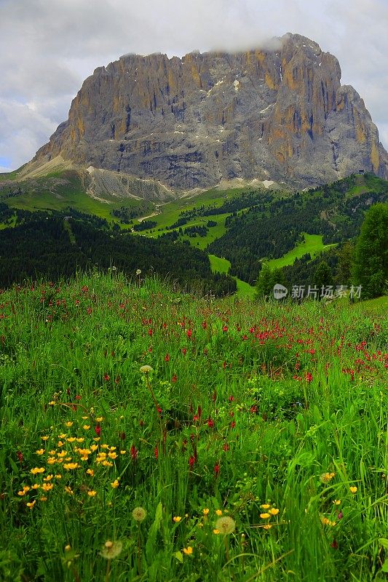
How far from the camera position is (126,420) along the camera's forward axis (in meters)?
3.94

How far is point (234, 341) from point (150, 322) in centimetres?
179

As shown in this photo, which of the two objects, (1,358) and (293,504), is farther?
(1,358)

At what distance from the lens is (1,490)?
290 cm

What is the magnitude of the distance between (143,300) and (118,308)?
1349mm

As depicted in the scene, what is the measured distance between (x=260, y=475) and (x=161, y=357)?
3043mm

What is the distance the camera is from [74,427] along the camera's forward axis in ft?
12.5

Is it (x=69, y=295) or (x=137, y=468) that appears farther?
(x=69, y=295)

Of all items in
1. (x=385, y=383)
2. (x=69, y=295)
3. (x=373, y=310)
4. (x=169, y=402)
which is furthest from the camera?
(x=373, y=310)

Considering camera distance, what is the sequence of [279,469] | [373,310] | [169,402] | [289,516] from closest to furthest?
[289,516], [279,469], [169,402], [373,310]

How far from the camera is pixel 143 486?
10.1ft

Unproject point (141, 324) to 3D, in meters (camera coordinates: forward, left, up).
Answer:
(7.50, 1.06, -0.68)

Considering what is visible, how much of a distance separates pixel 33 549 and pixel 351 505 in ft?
7.15

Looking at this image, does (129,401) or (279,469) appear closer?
(279,469)

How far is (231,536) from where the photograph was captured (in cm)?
268

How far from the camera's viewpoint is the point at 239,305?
36.4 ft

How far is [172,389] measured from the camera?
4.86m

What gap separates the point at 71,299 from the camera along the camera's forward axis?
881 centimetres

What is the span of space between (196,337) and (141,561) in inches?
194

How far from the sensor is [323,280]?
3019 inches

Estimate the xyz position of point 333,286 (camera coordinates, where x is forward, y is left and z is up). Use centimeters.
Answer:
(6700, -2524, 72)

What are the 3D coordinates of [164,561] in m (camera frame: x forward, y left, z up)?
(2.14, 0.17, -1.56)

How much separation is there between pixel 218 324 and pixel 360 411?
347 cm
